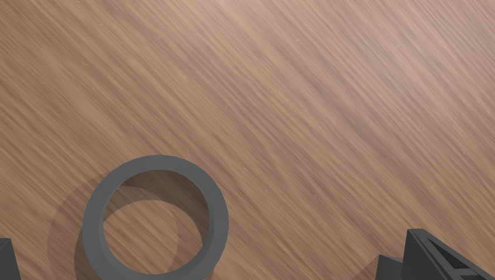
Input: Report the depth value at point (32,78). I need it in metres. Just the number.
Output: 0.272
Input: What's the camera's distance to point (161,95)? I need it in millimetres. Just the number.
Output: 292
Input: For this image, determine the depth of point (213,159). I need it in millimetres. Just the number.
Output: 298
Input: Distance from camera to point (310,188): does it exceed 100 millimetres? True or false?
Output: True.
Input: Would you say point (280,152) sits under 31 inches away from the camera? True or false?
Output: True.
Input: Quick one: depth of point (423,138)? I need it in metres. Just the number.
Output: 0.344
